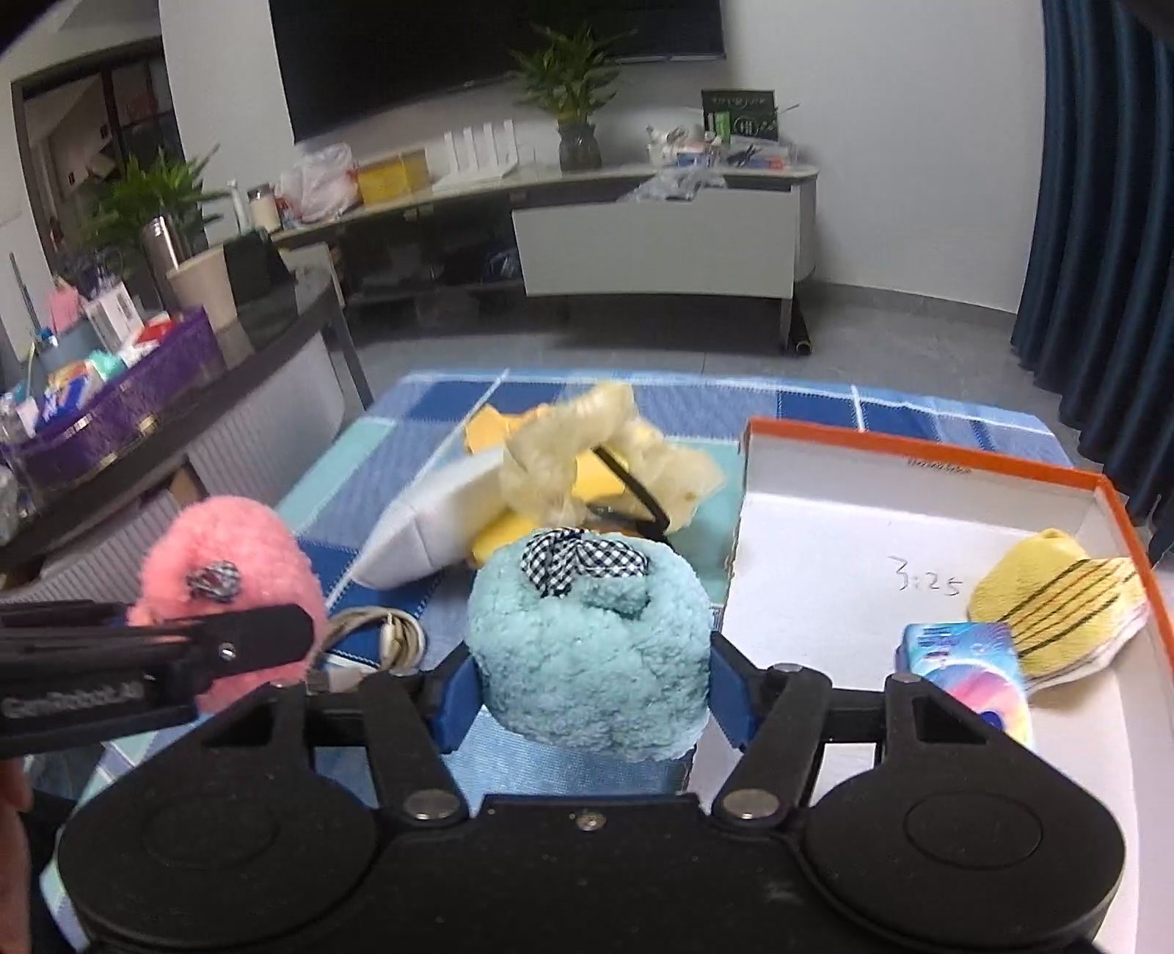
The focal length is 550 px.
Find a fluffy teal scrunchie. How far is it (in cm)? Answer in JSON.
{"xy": [591, 646], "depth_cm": 11.8}
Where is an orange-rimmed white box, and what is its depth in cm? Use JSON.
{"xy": [916, 514], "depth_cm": 27.2}
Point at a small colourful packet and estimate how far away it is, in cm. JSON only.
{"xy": [968, 668], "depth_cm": 17.2}
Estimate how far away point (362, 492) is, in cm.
35.7
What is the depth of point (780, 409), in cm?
37.5
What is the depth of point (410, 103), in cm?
123.5
